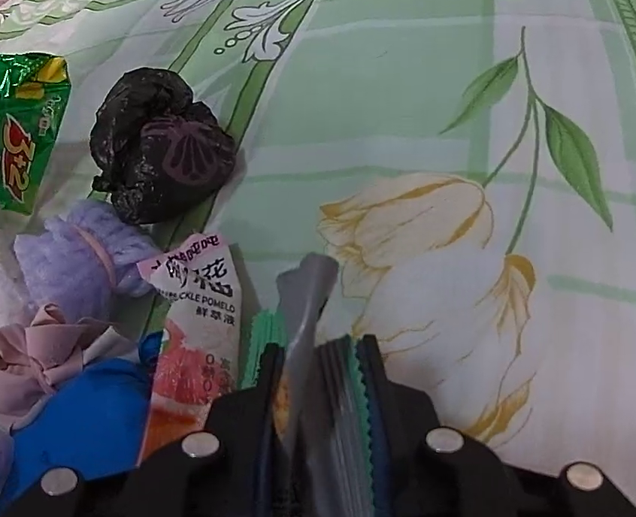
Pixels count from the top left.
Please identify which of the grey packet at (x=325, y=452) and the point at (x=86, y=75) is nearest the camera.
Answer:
the grey packet at (x=325, y=452)
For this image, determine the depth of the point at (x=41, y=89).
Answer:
approximately 234 mm
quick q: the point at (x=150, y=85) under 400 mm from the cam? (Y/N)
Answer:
Y
